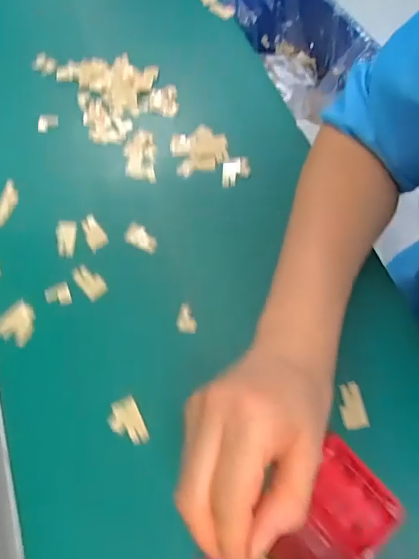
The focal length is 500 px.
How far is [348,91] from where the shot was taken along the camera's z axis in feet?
1.166

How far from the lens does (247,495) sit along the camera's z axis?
9.23 inches

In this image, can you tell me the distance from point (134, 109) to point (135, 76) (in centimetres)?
3.8

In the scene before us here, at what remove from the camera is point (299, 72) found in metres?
0.774

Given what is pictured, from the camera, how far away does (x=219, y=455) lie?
238mm

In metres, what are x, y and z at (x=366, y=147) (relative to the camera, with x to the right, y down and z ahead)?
(0.114, -0.096, 0.346)

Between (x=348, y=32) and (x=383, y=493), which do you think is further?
(x=348, y=32)

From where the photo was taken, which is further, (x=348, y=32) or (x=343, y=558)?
(x=348, y=32)

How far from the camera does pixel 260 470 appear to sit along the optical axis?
0.234 metres

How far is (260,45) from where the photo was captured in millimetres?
793

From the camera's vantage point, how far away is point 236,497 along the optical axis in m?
0.235

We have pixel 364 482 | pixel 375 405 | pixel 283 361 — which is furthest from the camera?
pixel 375 405

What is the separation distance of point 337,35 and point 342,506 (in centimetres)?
63.9

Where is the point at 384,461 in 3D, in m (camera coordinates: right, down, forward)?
(0.129, 0.131, 0.379)

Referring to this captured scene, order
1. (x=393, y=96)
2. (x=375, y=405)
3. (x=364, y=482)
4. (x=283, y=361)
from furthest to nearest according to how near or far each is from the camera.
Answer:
(x=375, y=405) > (x=364, y=482) > (x=393, y=96) > (x=283, y=361)

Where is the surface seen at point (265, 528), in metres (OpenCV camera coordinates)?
(0.026, 0.109, 0.236)

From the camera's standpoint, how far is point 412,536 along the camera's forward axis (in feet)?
1.159

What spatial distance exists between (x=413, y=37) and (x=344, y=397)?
0.794ft

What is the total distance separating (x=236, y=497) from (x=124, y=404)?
5.88 inches

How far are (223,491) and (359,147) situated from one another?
0.791ft

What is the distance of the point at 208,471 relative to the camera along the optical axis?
23.9 cm
